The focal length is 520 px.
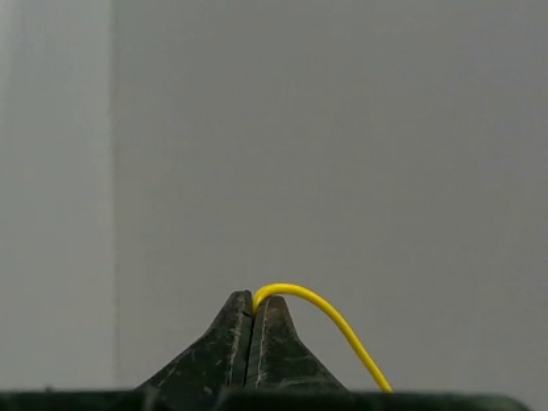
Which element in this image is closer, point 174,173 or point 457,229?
point 457,229

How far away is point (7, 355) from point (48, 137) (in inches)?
6.62

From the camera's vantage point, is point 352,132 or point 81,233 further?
point 81,233

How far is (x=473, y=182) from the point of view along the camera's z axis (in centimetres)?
41.5

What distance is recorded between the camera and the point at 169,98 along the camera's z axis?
46.2 centimetres

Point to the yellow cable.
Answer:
(333, 312)

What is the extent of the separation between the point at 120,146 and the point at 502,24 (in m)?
0.335

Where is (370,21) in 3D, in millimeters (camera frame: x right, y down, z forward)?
(72, -136, 396)

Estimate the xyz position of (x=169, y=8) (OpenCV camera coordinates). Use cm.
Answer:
(-8.4, -15.7, 42.9)

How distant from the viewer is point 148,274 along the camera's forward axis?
1.781ft

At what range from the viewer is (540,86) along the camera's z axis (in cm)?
38.0

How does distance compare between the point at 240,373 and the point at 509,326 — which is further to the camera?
the point at 509,326

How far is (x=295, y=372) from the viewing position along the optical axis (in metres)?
0.087

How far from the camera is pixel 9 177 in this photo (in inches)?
14.15

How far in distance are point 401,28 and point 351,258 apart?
199mm

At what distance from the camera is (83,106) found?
0.448 meters

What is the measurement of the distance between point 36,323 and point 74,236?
0.086 m

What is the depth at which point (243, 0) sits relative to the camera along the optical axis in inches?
16.20
